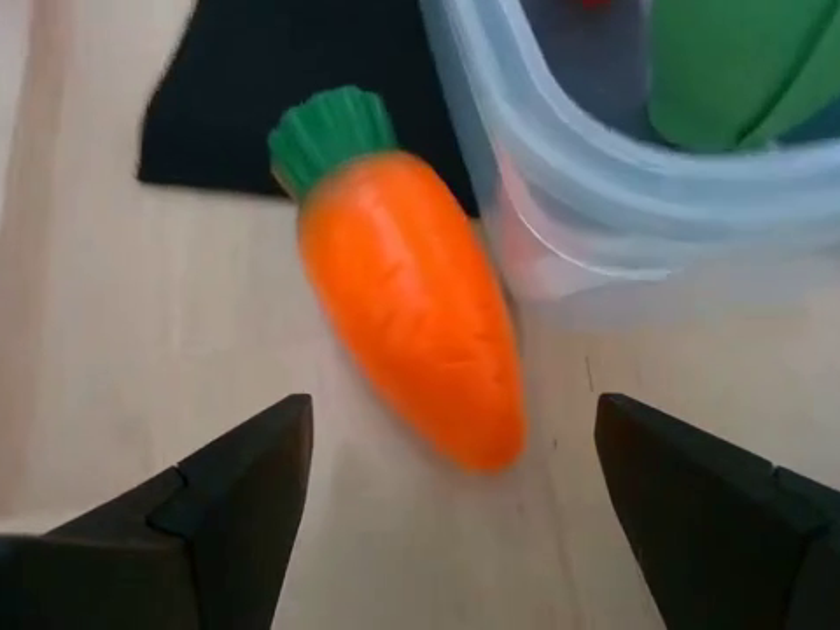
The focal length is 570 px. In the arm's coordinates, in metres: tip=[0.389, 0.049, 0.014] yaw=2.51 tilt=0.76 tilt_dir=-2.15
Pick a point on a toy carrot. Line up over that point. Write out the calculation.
Toy carrot: at (406, 289)
Spot straight below the gripper: (465, 415)
Offset right in the image ≈ -0.011 m
Offset up in the image ≈ 0.022 m
Image right, in the arm's axes = (cos(yaw), sin(yaw)) = (cos(2.51), sin(2.51)) = (-0.807, 0.590)
Image up, in the arm's axes = (-sin(yaw), cos(yaw)) = (-0.590, -0.807)
Move = offset right × image right + offset up × image up = -0.011 × (-0.807, 0.590) + 0.022 × (-0.590, -0.807) = (-0.004, -0.024) m
New position = tip + move = (0.389, 0.049) + (-0.004, -0.024) = (0.385, 0.025) m
Distance to move = √((-0.004)² + (-0.024)²) = 0.024 m
Lined up before moving (within 0.02 m)? 0.024 ≥ 0.02, so no
